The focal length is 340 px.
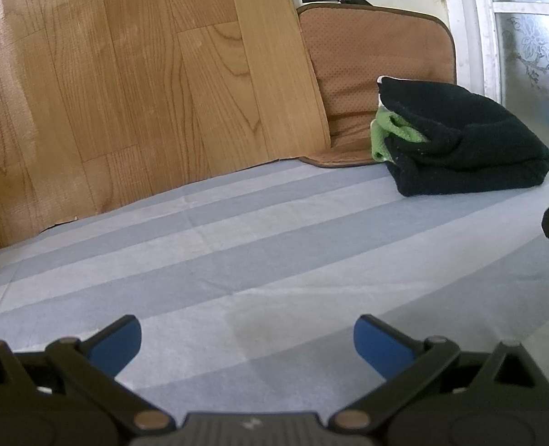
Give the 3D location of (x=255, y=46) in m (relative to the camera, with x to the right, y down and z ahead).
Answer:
(-0.023, -0.250, 0.437)

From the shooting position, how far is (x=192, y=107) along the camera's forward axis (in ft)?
1.459

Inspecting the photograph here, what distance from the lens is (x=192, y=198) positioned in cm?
41.4

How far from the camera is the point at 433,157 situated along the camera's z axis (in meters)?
0.306

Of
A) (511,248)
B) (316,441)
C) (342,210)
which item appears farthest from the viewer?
(342,210)

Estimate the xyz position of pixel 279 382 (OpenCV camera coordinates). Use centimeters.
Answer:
(0.3, 7.8, 15.5)

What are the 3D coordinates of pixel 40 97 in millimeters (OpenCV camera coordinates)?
(-313, -176, 362)

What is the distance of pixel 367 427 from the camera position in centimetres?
5.7

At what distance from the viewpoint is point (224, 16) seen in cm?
40.9

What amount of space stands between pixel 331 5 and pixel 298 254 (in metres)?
0.409

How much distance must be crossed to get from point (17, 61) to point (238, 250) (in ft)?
1.322

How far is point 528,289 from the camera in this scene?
177mm

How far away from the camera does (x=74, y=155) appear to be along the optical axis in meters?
0.409

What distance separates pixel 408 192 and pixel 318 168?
15.3cm

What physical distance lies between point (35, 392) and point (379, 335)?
0.106m

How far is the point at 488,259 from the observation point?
0.696 ft

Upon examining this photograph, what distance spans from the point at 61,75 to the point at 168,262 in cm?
31.6

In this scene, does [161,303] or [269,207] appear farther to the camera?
[269,207]

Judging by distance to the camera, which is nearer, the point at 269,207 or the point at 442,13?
the point at 269,207

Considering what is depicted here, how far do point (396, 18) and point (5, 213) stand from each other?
0.699 meters

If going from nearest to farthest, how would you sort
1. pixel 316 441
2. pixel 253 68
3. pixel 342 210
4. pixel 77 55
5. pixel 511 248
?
pixel 316 441 → pixel 511 248 → pixel 342 210 → pixel 77 55 → pixel 253 68

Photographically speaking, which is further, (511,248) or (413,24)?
(413,24)

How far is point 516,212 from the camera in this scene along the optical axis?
25.6 centimetres
